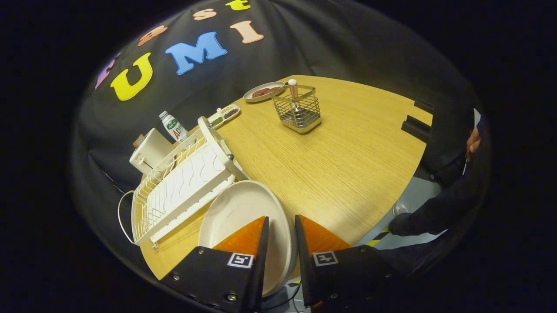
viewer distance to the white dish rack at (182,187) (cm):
31
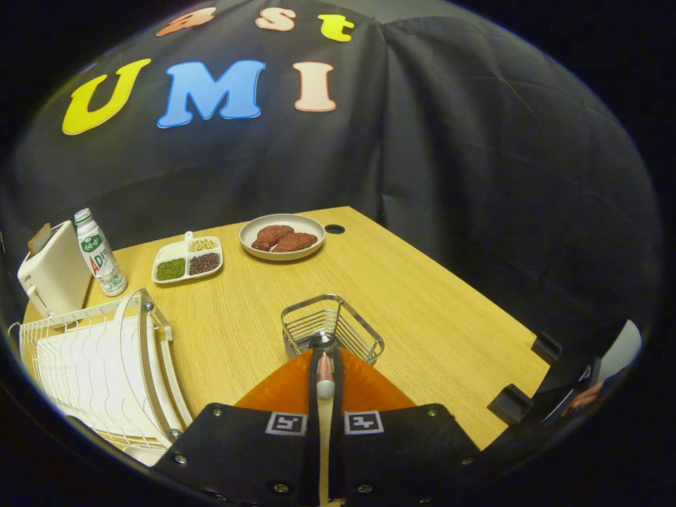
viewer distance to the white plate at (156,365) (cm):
19
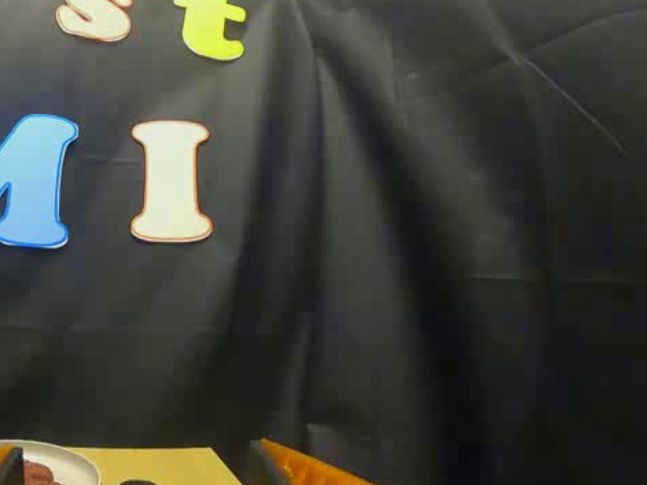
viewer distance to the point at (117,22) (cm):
88
